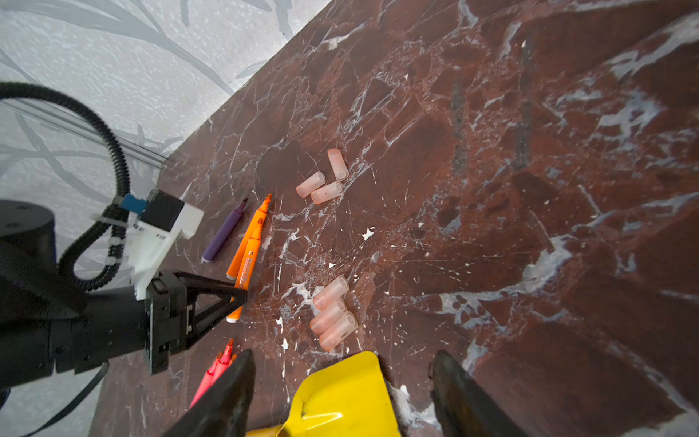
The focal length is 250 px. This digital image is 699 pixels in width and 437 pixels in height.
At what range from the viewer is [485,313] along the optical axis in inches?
6.52

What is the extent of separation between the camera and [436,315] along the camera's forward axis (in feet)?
0.599

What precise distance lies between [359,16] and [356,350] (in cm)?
40.0

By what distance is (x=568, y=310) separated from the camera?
0.142 meters

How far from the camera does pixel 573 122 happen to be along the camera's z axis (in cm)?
16.6

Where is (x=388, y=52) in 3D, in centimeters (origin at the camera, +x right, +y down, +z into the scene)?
(5.7, -18.8, 29.3)

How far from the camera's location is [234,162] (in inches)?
17.98

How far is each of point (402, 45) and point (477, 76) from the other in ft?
0.349

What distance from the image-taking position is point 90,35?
481 millimetres

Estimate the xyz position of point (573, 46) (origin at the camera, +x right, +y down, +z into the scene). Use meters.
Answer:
(0.170, -0.118, 0.178)

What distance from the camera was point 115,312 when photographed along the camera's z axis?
0.208 m

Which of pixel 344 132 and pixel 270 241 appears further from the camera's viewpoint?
pixel 270 241

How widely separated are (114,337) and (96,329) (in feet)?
0.047

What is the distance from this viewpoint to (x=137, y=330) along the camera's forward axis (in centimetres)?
21.6

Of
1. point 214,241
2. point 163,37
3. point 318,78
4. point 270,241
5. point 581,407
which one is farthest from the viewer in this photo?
point 163,37

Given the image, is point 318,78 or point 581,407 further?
point 318,78

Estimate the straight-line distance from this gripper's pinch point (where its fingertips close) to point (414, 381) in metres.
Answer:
0.118

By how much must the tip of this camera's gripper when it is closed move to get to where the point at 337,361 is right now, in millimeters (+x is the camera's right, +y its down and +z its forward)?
(-1, 68, 127)

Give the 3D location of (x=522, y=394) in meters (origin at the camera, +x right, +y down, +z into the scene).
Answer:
(0.107, 0.095, 0.144)

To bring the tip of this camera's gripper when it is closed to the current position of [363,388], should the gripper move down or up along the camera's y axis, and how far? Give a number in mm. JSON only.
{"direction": "down", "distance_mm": 69}

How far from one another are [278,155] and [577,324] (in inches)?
14.18

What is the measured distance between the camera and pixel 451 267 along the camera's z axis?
0.186 metres

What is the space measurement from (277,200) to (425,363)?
0.838ft

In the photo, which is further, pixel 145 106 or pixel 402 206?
pixel 145 106

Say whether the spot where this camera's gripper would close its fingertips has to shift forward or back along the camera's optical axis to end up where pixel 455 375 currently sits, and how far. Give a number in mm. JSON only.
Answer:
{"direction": "back", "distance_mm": 19}

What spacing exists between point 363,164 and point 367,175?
15mm

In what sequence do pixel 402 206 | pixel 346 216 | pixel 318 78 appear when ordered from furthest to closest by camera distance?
pixel 318 78, pixel 346 216, pixel 402 206
